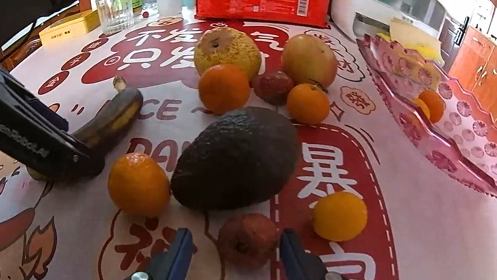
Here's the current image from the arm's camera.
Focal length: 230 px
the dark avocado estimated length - 7.7 cm
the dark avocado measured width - 5.3 cm
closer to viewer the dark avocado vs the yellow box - the dark avocado
